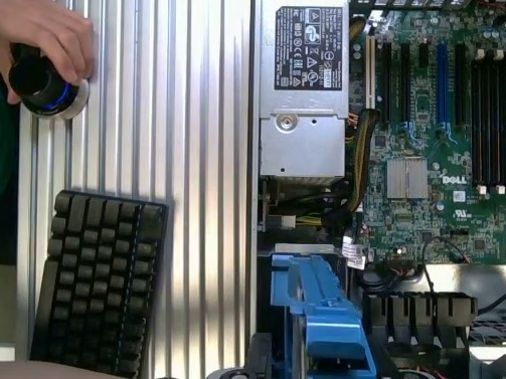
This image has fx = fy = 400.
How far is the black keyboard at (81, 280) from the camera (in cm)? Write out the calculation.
Physical size ≈ 11.9 cm
Edge pixels: (43, 274), (153, 292)
Size in pixels = √((153 - 43)² + (292 - 274)²) = 111 px
Distance from the camera = focal length × physical size / size in pixels = 400 × 11.9 / 111 = 42.9 cm
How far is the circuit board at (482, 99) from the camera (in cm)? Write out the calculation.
Physical size ≈ 28.5 cm
Edge pixels: (481, 262), (483, 6)
Size in pixels = √((483 - 481)² + (262 - 6)²) = 256 px
Distance from the camera = focal length × physical size / size in pixels = 400 × 28.5 / 256 = 44.5 cm
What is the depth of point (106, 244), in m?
0.42
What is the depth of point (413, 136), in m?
0.43
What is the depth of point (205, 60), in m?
0.46
